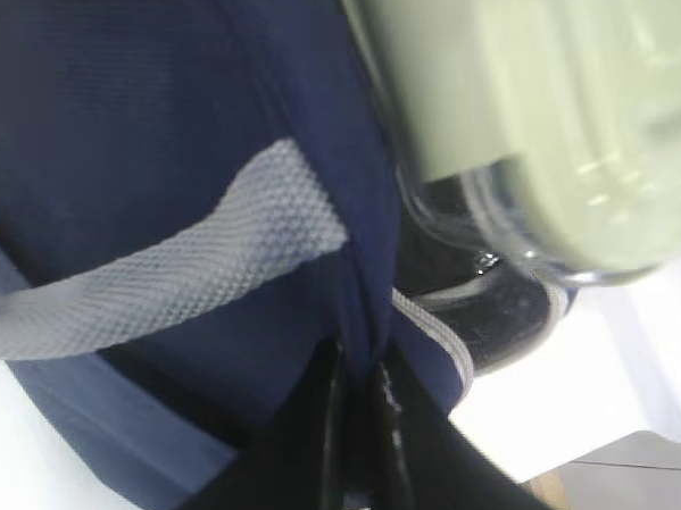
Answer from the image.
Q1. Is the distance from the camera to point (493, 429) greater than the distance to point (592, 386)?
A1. No

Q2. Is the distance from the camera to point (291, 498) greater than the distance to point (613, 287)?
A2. No

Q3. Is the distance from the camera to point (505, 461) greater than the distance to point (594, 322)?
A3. No

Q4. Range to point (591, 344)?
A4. The depth is 36.5 cm.

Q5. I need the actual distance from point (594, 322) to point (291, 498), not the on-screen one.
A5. It's about 35.1 cm.

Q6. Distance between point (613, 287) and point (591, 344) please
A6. roughly 5.0 cm

